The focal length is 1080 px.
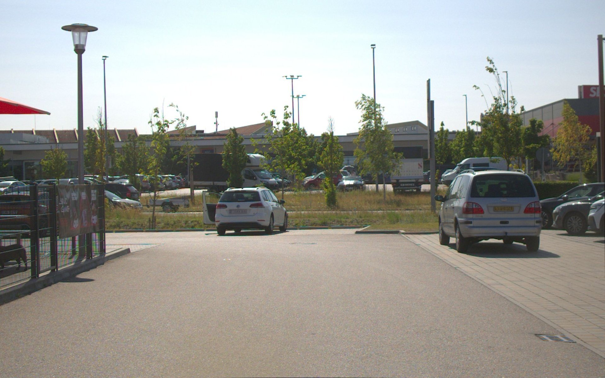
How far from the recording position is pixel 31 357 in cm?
881

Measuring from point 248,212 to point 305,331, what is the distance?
2240cm

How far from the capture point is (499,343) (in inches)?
400

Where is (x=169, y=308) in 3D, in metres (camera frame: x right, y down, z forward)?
(-1.50, 1.40, 12.34)

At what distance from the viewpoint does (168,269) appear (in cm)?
1744

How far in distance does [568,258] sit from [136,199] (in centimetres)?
3369

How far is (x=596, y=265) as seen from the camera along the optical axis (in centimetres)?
1963

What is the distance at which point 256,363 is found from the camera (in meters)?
8.81

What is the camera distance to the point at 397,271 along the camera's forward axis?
704 inches

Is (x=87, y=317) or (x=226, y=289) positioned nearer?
(x=87, y=317)

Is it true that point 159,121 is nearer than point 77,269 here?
No

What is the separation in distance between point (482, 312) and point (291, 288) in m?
3.34

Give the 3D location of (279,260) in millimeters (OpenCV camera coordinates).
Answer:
(-381, 1385, 20029)

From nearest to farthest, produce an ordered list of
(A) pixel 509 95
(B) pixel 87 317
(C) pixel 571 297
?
(B) pixel 87 317, (C) pixel 571 297, (A) pixel 509 95

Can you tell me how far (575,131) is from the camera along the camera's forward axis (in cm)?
7144

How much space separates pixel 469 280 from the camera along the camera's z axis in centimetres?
1662

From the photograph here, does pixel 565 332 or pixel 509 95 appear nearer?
pixel 565 332

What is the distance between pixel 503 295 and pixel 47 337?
22.4 ft

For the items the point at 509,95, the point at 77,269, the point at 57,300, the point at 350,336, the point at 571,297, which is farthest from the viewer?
the point at 509,95

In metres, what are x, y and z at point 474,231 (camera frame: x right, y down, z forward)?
(3.64, 0.96, 22.55)

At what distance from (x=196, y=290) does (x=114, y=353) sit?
17.0ft

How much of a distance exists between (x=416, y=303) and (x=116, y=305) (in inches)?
143

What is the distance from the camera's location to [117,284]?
14973 mm
